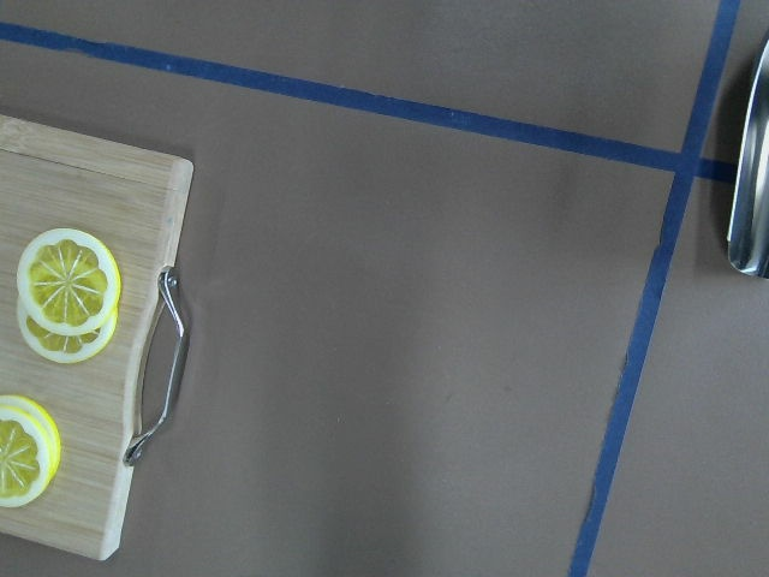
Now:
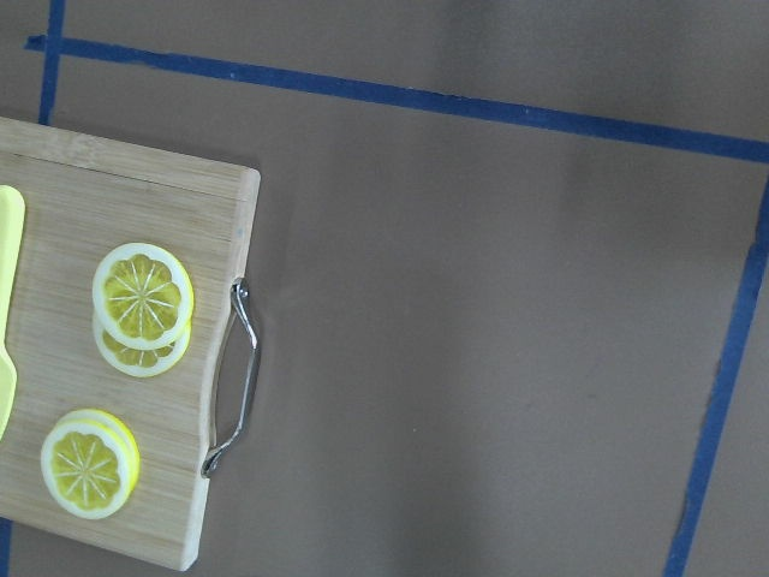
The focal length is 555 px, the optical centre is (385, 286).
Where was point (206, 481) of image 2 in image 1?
[129, 469]
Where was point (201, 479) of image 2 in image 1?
[123, 466]
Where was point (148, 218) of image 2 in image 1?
[77, 203]
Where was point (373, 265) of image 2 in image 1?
[302, 257]
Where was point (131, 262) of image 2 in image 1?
[58, 247]
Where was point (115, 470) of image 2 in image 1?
[35, 457]
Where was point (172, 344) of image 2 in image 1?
[97, 330]
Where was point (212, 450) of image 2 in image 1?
[135, 438]
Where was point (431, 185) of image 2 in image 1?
[360, 182]
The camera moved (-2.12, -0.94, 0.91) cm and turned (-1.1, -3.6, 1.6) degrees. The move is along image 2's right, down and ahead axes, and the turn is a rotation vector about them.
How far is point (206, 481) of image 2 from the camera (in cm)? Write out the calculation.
In image 1: (129, 469)
Lens distortion: small
Without the rotation = (129, 469) rotated by (1.1, 3.6, -1.6) degrees = (176, 459)
Disparity in x = 176 - 206 = -30 px
Pixels from centre = 176 - 385 = -209 px
Depth = (focal length * move right - pixels from centre * move ahead) / disparity = (555 * (-2.12) - (-209) * 0.91) / (-30) = (-1176.6 - (-190.19)) / (-30) = -986.41 / (-30) = 32.9 cm
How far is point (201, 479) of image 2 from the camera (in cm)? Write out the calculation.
In image 1: (123, 466)
Lens distortion: small
Without the rotation = (123, 466) rotated by (1.1, 3.6, -1.6) degrees = (171, 456)
Disparity in x = 171 - 201 = -30 px
Pixels from centre = 171 - 385 = -214 px
Depth = (focal length * move right - pixels from centre * move ahead) / disparity = (555 * (-2.12) - (-214) * 0.91) / (-30) = (-1176.6 - (-194.74)) / (-30) = -981.86 / (-30) = 32.7 cm
